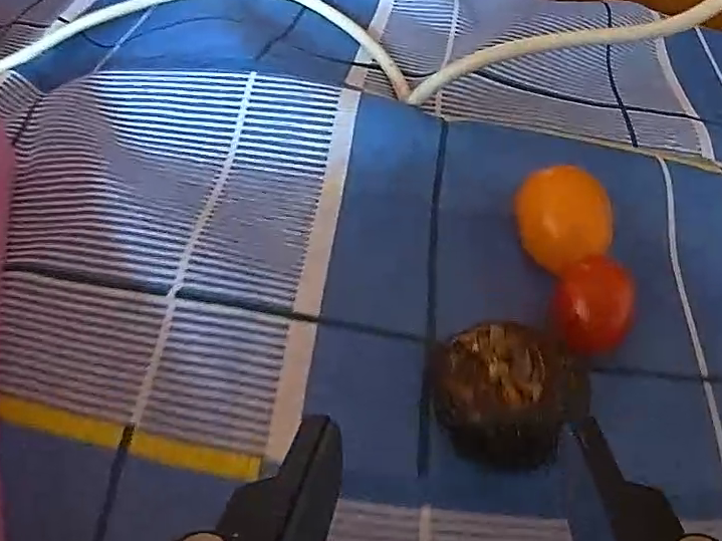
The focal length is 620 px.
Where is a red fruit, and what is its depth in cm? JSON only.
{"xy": [591, 310], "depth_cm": 18.1}
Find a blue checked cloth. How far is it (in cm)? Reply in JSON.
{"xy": [245, 242], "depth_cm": 18.8}
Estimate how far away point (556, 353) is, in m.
0.164
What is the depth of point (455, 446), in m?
0.161
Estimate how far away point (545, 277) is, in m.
0.207
